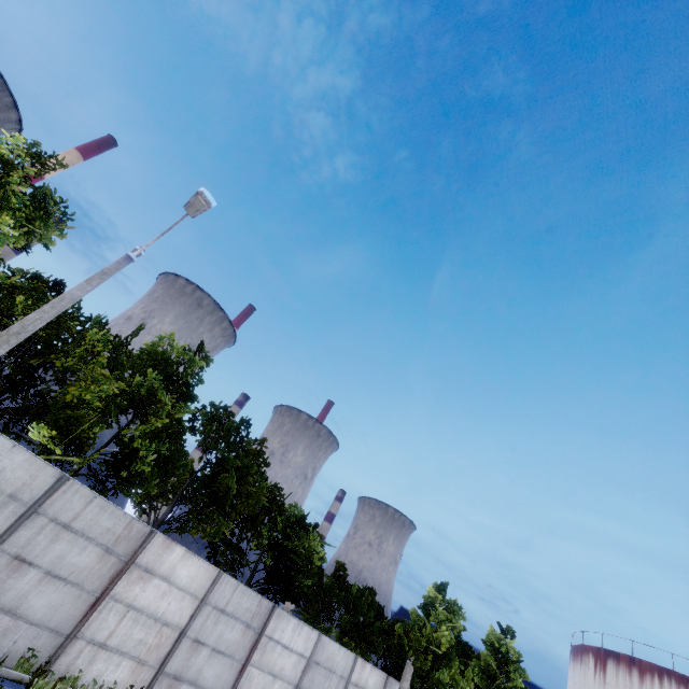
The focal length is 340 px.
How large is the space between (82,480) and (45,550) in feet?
201

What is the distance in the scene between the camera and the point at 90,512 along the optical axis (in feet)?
31.1

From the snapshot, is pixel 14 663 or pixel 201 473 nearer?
pixel 14 663

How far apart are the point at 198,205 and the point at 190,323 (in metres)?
76.4

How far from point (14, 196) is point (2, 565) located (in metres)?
11.6

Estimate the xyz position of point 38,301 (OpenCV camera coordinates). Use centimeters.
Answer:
(-1007, -140, 1133)

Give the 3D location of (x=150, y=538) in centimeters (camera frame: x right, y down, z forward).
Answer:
(-585, 585, 1037)

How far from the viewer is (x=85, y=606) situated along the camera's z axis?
30.4 ft

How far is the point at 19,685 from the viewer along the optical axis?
795 cm

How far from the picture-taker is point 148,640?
10234 mm

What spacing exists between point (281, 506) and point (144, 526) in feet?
42.4

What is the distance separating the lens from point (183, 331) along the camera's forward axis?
77.2m

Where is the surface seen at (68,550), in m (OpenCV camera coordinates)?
(-7.29, 5.44, 9.09)

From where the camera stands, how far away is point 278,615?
13.3 metres

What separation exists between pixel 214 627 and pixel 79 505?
633 cm

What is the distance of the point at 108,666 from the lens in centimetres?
952

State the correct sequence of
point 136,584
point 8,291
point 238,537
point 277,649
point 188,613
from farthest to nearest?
point 238,537 > point 277,649 > point 8,291 > point 188,613 > point 136,584

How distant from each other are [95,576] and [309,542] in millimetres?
11131

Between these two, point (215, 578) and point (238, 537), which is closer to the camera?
point (215, 578)

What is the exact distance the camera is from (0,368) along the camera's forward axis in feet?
38.7

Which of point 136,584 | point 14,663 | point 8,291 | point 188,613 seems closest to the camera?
point 14,663

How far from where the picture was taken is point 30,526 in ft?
28.3

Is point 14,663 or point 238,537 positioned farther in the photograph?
point 238,537
